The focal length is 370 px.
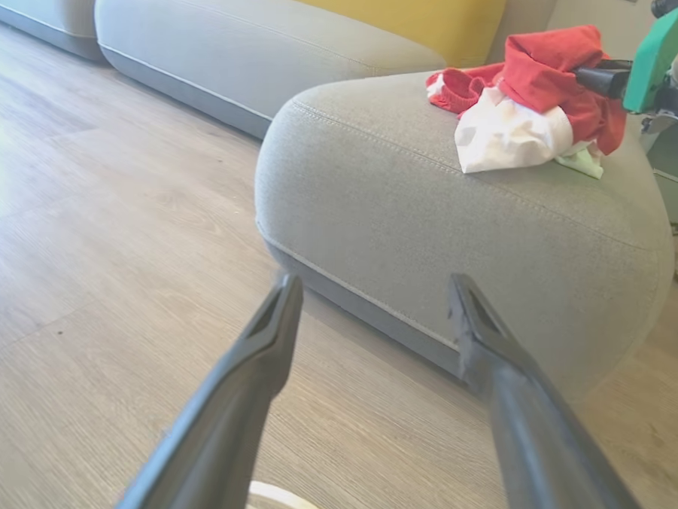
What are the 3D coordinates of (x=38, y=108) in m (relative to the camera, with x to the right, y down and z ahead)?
(-0.849, -0.415, 1.109)

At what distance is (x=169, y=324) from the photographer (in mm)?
601

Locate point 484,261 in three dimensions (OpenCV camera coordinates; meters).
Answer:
(0.167, 0.009, 0.411)

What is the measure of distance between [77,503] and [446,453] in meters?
0.42

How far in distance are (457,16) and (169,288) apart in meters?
1.16

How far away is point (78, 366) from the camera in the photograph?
20.82 inches

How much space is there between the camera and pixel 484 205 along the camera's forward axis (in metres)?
0.40

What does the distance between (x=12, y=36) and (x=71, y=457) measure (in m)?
1.92

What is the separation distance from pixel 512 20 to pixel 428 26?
0.37 metres

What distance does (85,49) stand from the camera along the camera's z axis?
1410mm

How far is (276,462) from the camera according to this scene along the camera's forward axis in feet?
1.51

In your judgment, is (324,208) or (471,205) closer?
(471,205)

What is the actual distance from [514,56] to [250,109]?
2.797 ft

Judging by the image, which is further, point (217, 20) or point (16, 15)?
point (16, 15)

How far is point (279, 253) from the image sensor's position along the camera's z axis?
621 millimetres

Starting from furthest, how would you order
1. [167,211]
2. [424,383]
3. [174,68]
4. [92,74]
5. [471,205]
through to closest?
1. [92,74]
2. [174,68]
3. [167,211]
4. [424,383]
5. [471,205]

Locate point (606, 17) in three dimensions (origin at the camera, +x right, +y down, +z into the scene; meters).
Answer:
(1.057, -0.945, 1.282)

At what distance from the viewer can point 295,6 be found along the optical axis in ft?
4.02

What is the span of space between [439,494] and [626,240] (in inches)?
14.70

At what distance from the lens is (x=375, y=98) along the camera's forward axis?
0.50 meters

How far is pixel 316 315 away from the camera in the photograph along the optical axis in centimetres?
65.4

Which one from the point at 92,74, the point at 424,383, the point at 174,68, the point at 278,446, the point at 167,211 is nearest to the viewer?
the point at 278,446
